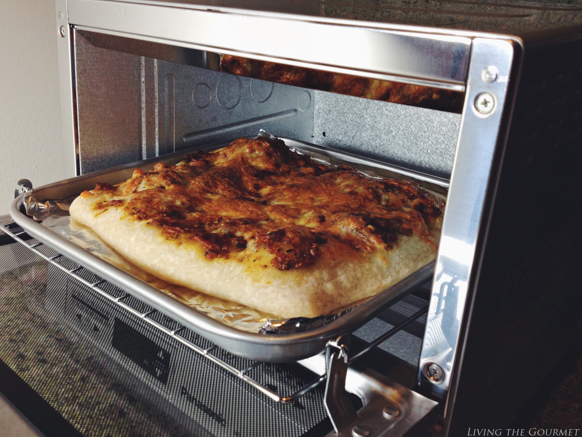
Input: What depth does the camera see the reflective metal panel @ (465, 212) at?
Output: About 47.1 centimetres.
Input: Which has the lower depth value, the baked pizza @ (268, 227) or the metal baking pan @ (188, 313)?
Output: The metal baking pan.
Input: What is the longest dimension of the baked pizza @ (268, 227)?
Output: About 31.3 centimetres.
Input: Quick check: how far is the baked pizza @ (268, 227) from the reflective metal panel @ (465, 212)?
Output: About 21.8 centimetres.
